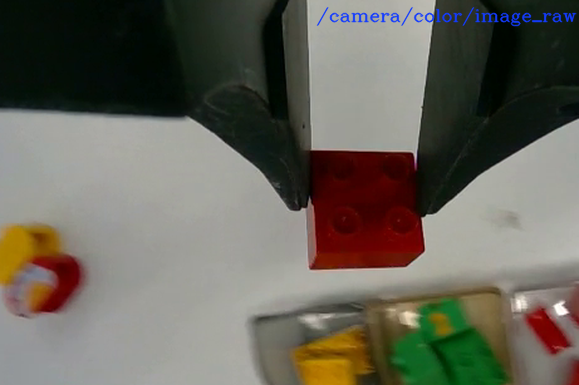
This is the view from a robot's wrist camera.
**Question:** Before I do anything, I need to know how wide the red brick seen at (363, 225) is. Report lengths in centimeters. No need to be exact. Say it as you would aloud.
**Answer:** three centimetres

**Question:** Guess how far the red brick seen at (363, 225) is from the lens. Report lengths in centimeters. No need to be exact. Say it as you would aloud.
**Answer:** fourteen centimetres

